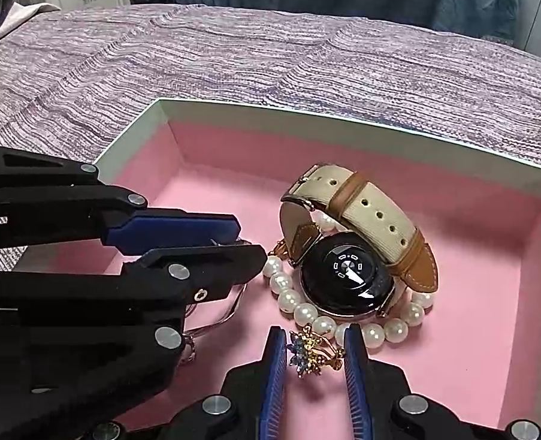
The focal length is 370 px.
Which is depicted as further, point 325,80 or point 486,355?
point 325,80

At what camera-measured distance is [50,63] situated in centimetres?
36.1

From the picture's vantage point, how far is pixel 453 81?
8.94 inches

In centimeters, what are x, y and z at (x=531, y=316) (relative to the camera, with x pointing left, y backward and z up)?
(-9.3, -10.4, -3.4)

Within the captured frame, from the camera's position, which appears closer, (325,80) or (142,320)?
(142,320)

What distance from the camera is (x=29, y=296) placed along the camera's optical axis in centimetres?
7.0

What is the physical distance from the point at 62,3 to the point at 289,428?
1.491 m

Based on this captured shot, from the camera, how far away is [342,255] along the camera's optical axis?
147 millimetres

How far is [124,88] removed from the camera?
0.290m

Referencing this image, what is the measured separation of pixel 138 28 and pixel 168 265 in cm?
37.4

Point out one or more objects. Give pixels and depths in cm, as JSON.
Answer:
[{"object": "blue-and-gold flower brooch", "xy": [312, 355], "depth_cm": 12.6}]

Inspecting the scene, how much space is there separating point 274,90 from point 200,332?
17.1 cm

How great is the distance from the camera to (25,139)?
268 mm

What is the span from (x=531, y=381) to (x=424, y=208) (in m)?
0.089

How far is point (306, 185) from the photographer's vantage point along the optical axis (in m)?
0.114

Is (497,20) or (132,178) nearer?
(132,178)

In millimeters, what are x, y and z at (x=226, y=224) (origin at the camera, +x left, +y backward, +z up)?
(19, -156, -2)

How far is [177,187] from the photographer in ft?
0.675
